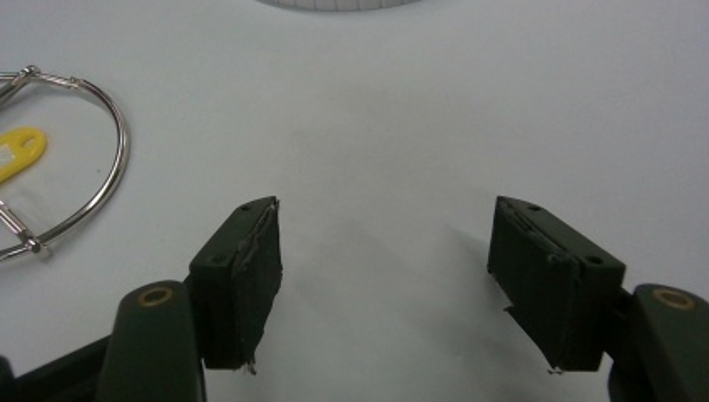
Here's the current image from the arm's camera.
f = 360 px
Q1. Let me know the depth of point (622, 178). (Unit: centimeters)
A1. approximately 12.3 centimeters

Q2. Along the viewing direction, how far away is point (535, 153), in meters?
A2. approximately 0.129 meters

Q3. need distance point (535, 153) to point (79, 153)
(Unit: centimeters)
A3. approximately 17.4 centimeters

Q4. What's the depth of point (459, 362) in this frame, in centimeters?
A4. approximately 10.2 centimeters

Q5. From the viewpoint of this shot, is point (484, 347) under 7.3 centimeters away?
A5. no

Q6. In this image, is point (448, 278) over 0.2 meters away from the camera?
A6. no

